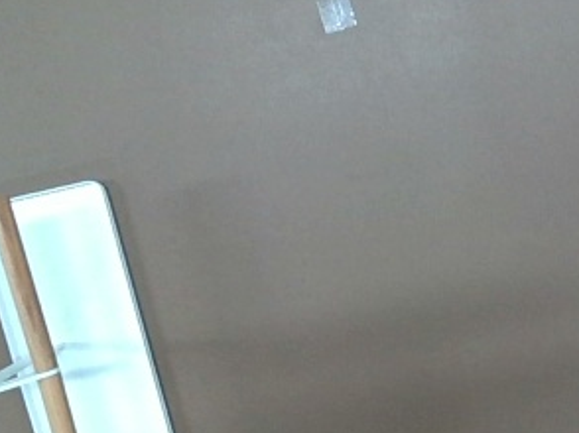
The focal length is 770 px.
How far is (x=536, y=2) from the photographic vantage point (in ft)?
1.76

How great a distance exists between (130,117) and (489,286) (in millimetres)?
298

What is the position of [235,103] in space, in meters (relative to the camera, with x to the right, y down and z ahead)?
(-0.039, -0.084, 0.581)

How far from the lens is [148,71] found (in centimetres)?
58.9

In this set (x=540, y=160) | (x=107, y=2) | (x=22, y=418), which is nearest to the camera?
(x=540, y=160)

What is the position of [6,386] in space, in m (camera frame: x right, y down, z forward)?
(-0.174, 0.107, 0.503)

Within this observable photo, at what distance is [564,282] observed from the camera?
55.4cm

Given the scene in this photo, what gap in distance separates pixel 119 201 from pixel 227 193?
0.08 metres

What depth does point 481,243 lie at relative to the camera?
56.2 cm

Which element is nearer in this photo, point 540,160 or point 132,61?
point 540,160

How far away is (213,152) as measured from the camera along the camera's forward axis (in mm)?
588

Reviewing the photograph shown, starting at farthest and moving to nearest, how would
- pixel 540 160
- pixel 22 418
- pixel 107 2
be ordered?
pixel 22 418 → pixel 107 2 → pixel 540 160

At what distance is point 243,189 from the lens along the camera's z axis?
1.926 ft

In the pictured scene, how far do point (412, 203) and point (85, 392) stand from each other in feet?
0.96

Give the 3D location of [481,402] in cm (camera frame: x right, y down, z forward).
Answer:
(14.8, 14.5, 57.5)

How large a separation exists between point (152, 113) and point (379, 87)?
17.0 cm

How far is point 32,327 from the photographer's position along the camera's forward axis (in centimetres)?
50.9

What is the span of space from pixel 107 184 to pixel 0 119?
0.306 feet

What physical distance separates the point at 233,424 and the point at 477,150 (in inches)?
11.22

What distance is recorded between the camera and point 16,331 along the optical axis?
62.0cm

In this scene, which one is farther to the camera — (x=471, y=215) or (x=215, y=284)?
(x=215, y=284)

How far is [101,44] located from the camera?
1.946ft

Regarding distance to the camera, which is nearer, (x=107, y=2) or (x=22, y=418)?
(x=107, y=2)
